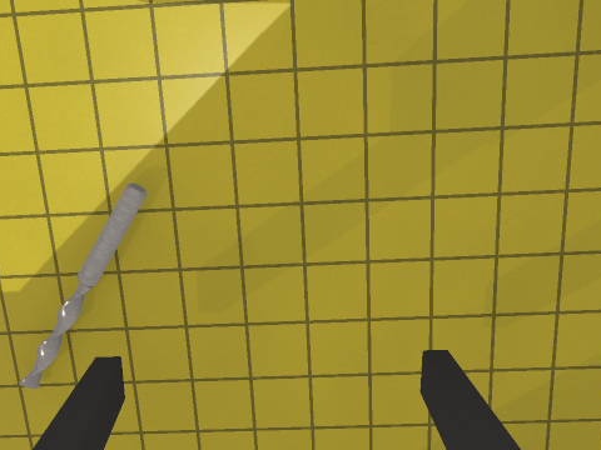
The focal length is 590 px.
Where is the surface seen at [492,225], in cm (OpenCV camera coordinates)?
(4.1, 0.0, 12.9)

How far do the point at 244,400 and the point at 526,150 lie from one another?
8.4cm

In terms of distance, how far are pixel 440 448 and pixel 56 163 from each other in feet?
0.361

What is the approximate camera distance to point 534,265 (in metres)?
0.131

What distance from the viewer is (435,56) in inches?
4.69

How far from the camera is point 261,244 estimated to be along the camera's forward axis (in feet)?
0.426

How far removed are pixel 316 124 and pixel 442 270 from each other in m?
0.042

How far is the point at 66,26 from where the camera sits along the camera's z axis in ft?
0.385

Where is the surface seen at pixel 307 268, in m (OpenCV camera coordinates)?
(0.001, 0.010, 0.131)

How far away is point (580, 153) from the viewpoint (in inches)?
4.90

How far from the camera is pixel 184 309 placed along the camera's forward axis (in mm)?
134

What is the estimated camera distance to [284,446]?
0.144 meters

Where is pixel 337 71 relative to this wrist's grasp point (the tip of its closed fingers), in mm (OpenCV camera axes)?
(13, -62, -4)

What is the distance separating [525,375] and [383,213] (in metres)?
0.051

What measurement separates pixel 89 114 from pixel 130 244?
0.096ft

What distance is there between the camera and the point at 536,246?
13.0 cm

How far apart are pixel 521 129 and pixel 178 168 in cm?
7.1

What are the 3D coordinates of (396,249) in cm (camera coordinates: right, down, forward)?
(2.1, 0.5, 13.0)

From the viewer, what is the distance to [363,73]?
12.0cm
